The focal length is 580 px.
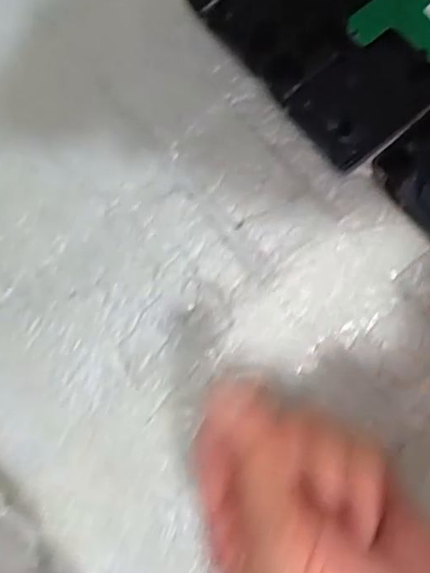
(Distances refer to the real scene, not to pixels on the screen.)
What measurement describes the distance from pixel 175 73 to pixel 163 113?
25mm

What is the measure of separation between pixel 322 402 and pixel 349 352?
0.026 meters

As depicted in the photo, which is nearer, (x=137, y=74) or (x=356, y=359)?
(x=356, y=359)

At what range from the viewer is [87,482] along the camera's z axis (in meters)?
0.293

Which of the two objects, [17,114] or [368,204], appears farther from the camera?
[17,114]

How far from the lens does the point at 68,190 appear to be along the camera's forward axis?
314 millimetres

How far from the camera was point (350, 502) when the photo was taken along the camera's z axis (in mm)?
208

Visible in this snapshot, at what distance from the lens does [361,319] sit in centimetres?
28.5

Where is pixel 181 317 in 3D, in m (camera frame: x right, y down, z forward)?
(-0.015, 0.014, 0.297)

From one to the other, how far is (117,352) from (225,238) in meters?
0.075

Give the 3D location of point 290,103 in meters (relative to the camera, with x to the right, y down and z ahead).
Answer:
(0.041, -0.098, 0.300)

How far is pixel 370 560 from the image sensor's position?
19.2 centimetres

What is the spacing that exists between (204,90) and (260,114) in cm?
3.4

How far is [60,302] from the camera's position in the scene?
30.7cm

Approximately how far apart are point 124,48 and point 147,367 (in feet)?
0.571

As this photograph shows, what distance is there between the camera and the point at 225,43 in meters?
0.312

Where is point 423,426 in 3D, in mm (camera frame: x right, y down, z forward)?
(98, 64, 272)

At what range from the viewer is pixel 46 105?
322mm

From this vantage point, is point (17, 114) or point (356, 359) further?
point (17, 114)

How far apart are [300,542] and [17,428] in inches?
6.39

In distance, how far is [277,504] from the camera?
19.3 cm
